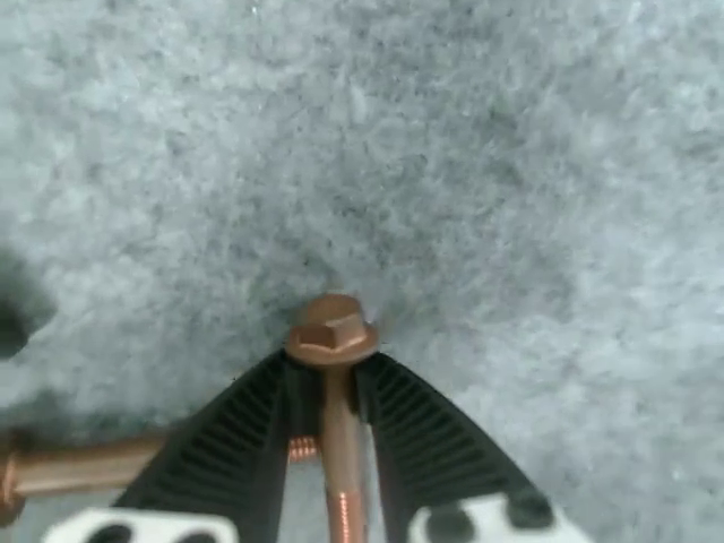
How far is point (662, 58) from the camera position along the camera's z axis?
0.403 feet

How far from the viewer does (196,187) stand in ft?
0.357

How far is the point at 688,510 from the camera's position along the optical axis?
0.536ft

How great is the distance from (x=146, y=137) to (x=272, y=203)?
28mm

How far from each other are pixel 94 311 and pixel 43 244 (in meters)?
0.017

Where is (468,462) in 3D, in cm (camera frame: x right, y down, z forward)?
(1.8, 3.2, 8.7)

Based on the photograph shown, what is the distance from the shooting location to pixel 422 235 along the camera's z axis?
122 millimetres

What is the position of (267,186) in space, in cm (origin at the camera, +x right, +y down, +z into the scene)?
(-2.0, -1.9, 11.2)

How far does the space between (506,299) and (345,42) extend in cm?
7.2

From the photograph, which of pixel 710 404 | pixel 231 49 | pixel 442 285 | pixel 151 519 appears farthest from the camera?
pixel 710 404

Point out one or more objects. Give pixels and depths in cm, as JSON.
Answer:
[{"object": "grey mat", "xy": [509, 170], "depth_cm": 12.2}, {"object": "copper bolt", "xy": [330, 333], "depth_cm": 10.5}]

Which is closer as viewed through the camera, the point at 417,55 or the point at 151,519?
the point at 151,519

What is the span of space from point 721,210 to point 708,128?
2.3cm

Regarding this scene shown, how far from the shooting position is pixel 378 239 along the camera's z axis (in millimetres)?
120

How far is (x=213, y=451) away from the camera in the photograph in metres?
0.091

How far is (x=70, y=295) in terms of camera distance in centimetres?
10.9

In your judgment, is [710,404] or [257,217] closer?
[257,217]

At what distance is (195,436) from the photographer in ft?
0.305
